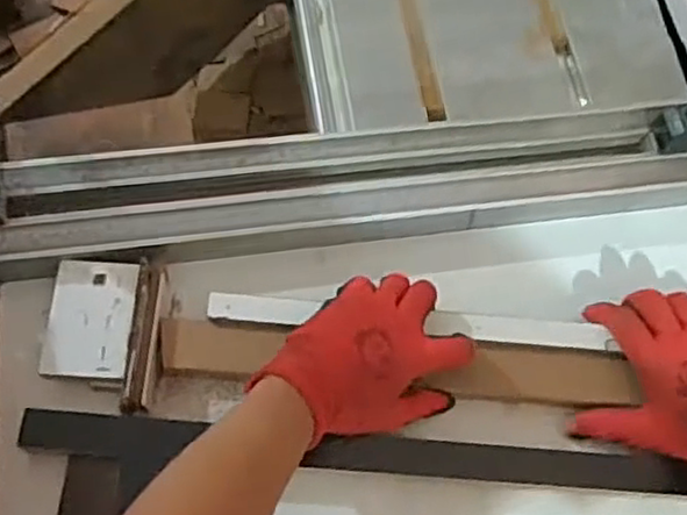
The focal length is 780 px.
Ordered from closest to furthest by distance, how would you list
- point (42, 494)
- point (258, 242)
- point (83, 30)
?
1. point (42, 494)
2. point (258, 242)
3. point (83, 30)

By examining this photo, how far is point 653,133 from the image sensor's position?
69.1 centimetres

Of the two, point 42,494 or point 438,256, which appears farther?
point 438,256

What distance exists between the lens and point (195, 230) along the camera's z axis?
661 millimetres

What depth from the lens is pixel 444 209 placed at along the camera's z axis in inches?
27.45

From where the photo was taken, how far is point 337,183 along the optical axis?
68.3 cm

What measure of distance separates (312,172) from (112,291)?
19.5 centimetres

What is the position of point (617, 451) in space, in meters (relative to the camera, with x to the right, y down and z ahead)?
(0.217, 0.154, 0.622)

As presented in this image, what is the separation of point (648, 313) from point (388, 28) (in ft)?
1.288

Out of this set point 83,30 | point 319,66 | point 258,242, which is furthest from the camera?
point 83,30

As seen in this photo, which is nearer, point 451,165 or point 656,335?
point 656,335

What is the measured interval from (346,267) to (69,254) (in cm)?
23.4

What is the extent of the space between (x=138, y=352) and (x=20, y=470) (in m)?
0.121

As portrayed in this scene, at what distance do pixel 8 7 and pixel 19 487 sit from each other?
142.7cm

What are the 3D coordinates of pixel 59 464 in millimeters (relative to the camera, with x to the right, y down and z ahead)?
(-215, 157, 593)

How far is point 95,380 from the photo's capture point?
2.010 feet

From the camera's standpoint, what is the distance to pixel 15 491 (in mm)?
584

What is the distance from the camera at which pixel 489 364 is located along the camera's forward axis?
63.9cm

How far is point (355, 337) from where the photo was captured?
57.8 centimetres

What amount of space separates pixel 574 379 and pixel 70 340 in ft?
1.316

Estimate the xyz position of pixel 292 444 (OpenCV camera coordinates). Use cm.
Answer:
(-3.2, 11.8, 49.5)

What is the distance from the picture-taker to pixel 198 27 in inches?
62.52
